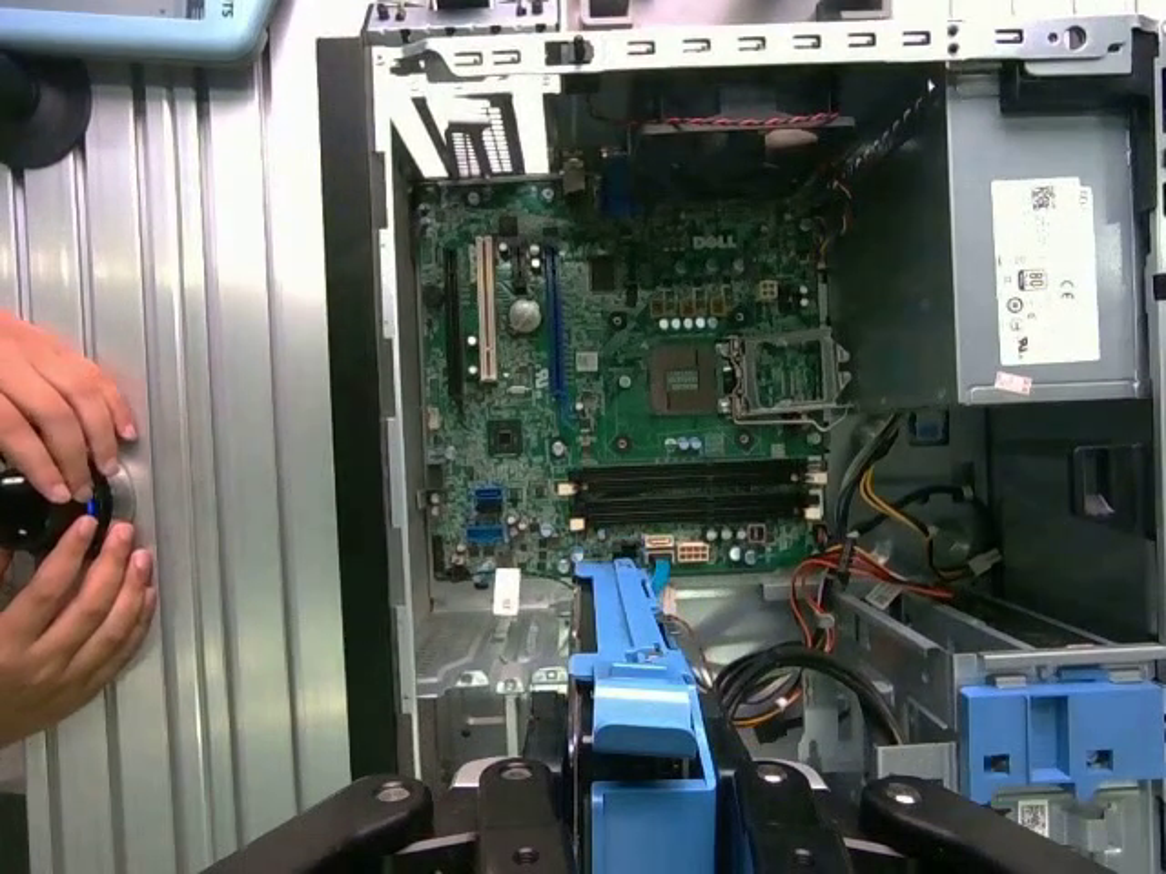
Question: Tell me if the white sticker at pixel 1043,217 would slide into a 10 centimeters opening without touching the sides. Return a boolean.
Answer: true

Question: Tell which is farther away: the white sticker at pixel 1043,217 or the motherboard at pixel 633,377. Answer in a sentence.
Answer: As for the white sticker at pixel 1043,217 and the motherboard at pixel 633,377, the farther away is the motherboard.

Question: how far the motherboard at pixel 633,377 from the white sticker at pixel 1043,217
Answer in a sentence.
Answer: In the real scene, the motherboard at pixel 633,377 and the white sticker at pixel 1043,217 are separated by 22.3 centimeters, point to point.

